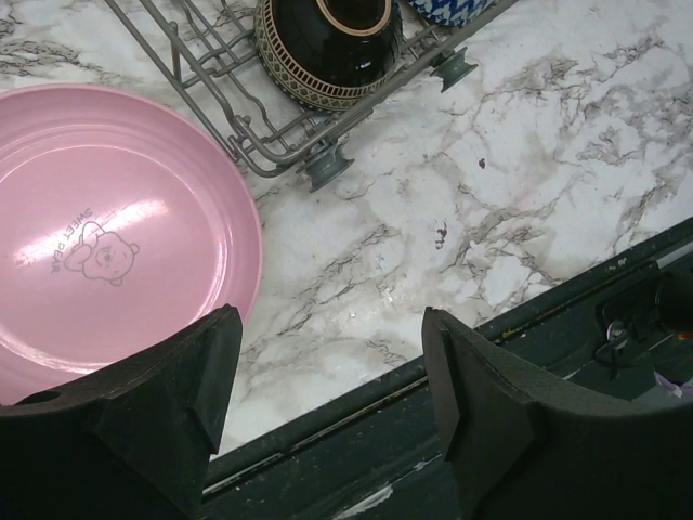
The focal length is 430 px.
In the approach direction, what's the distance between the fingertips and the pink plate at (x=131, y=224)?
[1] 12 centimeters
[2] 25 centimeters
1
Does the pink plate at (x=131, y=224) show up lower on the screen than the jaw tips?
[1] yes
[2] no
2
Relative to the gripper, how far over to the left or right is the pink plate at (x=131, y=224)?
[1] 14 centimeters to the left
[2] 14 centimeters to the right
1
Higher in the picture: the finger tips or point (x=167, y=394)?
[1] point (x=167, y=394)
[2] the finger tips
2
